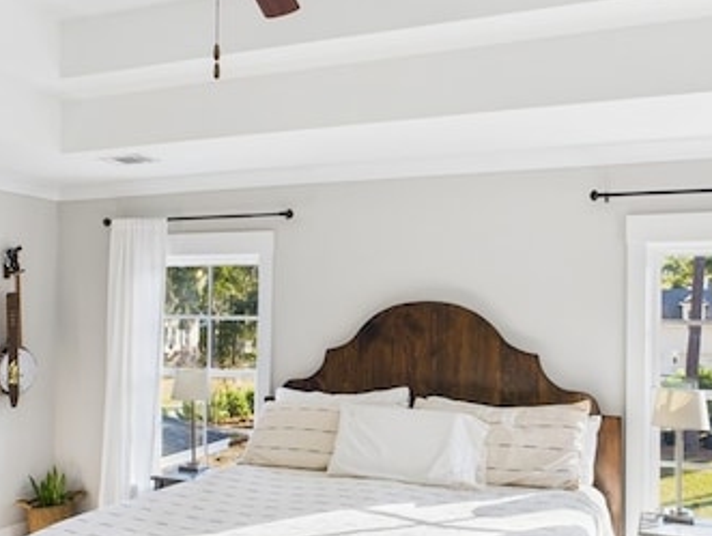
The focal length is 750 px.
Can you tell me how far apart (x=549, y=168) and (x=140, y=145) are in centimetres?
207

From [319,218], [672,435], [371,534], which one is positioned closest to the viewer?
[371,534]

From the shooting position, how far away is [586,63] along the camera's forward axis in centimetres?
297

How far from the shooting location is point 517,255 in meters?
3.90

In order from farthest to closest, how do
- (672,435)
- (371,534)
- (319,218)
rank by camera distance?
1. (319,218)
2. (672,435)
3. (371,534)

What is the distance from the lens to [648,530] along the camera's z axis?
3.20m

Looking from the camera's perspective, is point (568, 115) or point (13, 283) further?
point (13, 283)

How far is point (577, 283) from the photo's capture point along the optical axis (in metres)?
3.77

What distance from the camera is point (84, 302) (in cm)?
499

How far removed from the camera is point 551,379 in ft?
12.3

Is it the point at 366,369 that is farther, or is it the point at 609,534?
the point at 366,369

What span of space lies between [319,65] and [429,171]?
985 millimetres

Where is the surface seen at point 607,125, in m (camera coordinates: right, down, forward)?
(1.10, -0.62, 3.31)

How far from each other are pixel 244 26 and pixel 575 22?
4.40 ft

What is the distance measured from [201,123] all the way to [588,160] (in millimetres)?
1920

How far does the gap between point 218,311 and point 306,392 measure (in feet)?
3.09

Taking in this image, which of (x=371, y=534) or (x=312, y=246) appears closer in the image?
(x=371, y=534)

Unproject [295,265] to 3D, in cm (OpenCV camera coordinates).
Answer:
(-35, -1, 440)

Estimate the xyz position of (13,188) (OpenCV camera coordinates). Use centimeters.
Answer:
(-214, -49, 471)

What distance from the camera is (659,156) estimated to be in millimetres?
3641

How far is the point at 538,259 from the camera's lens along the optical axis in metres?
3.85

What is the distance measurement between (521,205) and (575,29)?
1.13 m

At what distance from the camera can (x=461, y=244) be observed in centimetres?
402
